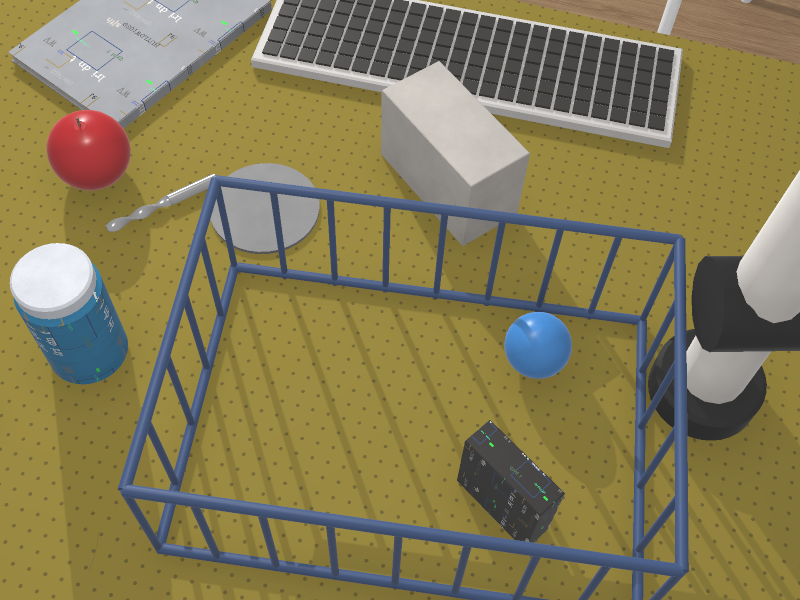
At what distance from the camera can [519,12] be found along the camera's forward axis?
109.2 centimetres

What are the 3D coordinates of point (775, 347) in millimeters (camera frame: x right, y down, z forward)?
(270, 34, 717)

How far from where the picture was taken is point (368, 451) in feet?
2.700

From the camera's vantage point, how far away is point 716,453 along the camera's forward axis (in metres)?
0.830

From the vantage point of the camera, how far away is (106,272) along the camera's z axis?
906 mm

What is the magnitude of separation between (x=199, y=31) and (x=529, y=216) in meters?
0.463

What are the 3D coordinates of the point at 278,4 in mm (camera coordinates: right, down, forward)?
(-130, -316, 1069)

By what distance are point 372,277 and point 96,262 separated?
0.252 meters

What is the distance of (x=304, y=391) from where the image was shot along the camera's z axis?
0.850 meters

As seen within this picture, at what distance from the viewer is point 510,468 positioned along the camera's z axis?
2.395 feet

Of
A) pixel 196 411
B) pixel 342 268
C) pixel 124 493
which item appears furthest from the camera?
pixel 342 268

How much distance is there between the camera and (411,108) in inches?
35.25

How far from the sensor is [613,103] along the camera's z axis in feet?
3.295

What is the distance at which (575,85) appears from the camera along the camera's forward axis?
3.345 feet

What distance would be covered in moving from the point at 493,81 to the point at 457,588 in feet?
1.699

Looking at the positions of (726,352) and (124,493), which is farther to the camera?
(726,352)

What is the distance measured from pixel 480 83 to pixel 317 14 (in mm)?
193

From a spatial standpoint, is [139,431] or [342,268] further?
[342,268]

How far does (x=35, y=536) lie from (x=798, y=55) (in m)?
2.145

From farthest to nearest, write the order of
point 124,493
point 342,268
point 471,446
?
point 342,268 > point 471,446 > point 124,493

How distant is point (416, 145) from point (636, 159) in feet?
0.773

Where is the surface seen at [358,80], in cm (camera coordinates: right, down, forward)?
(-4.2, -22.4, 101.8)
